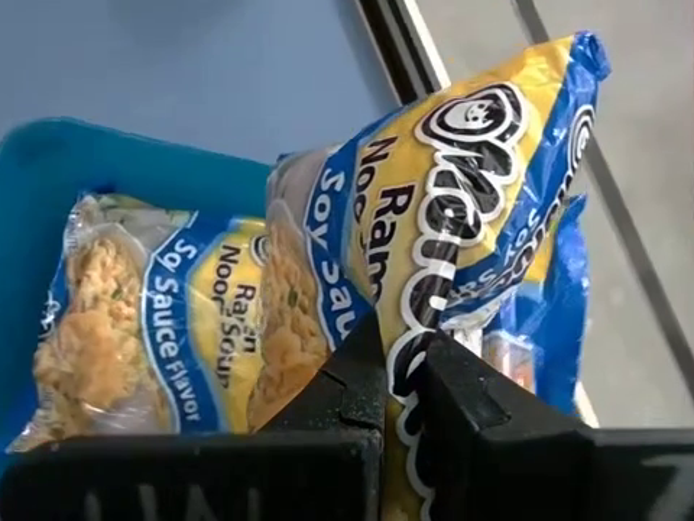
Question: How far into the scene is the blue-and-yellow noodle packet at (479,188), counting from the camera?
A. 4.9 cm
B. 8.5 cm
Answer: B.

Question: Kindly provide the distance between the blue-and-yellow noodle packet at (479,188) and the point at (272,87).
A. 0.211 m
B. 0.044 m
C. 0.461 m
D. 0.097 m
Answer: A.

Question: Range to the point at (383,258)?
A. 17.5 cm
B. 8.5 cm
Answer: B.

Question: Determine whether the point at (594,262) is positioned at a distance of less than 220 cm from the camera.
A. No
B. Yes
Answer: B.

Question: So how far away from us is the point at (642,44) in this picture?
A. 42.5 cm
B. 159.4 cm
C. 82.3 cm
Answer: B.

